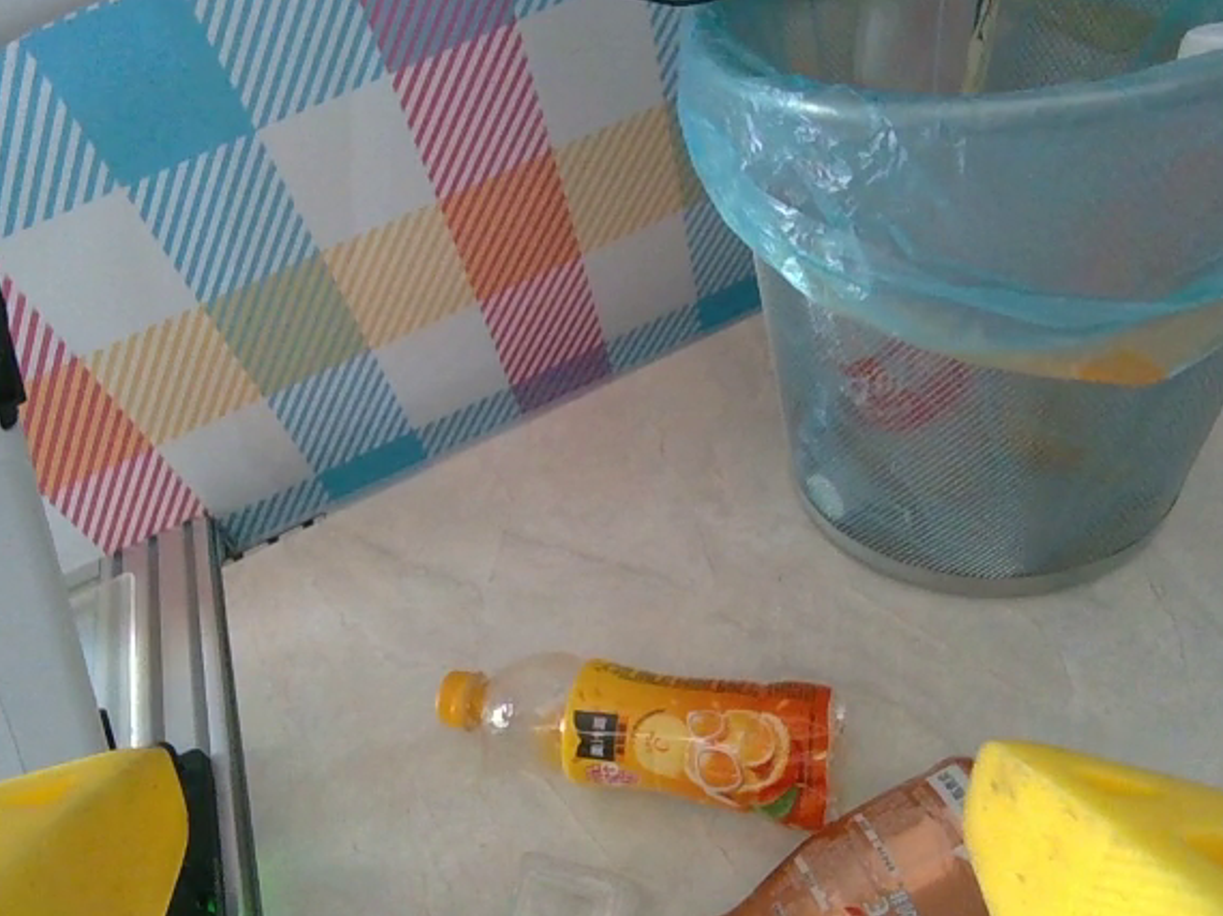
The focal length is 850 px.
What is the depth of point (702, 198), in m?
0.655
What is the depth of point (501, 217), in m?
0.603
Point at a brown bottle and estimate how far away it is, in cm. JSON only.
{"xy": [876, 893], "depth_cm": 32.6}
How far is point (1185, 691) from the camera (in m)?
0.397
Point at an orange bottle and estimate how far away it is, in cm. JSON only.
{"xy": [724, 743], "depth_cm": 37.7}
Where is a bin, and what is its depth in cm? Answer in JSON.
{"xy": [1009, 271], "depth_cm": 27.3}
